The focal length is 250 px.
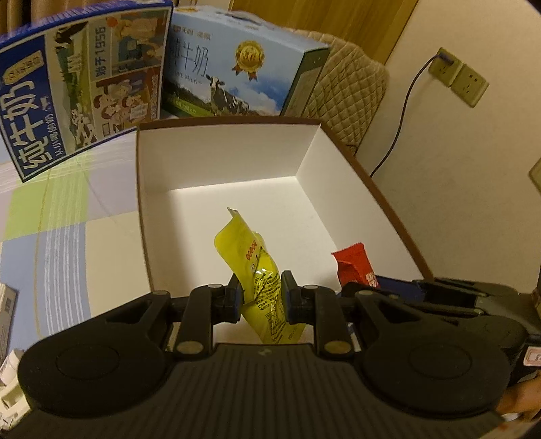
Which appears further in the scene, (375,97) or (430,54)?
(375,97)

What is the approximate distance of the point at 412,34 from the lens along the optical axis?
495 millimetres

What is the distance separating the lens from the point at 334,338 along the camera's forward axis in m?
0.07

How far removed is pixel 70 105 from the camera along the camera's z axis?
252mm

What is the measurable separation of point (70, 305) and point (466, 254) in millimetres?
844

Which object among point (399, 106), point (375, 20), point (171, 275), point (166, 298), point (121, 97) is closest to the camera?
point (166, 298)

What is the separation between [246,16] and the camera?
310 mm

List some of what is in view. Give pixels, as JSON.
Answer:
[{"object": "white box", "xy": [237, 203]}]

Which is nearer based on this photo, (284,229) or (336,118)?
(284,229)

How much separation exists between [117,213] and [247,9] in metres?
0.44

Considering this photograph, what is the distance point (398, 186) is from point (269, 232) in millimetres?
562

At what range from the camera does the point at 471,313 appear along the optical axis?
0.11 m

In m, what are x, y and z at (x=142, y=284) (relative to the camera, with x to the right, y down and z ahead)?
(-0.136, 0.077, 0.252)

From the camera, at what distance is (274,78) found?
30.5 centimetres

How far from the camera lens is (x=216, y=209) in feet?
1.10

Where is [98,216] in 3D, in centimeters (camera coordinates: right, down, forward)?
(-21.7, 0.2, 27.9)

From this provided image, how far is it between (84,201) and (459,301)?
43.1 centimetres

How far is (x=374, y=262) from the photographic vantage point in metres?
0.29
